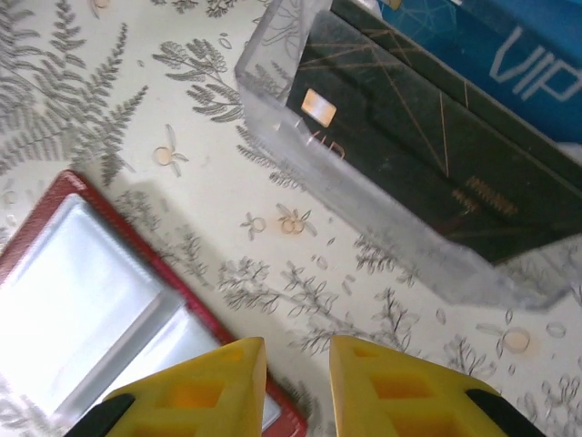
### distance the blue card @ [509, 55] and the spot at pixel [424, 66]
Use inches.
The segment joining the blue card @ [509, 55] and the spot at pixel [424, 66] has a length of 0.9 in.

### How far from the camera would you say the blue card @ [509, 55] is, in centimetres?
The blue card @ [509, 55] sits 8.6 cm from the camera.

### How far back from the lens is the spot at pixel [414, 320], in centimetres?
The distance between the lens and the spot at pixel [414, 320] is 13.9 cm.

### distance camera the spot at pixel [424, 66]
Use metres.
Along the camera's viewing axis, the spot at pixel [424, 66] is 0.085 m out.

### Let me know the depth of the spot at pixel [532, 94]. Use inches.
The z-distance from the camera to the spot at pixel [532, 94] is 3.5 in.

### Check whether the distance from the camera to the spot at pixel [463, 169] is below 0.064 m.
Nope.

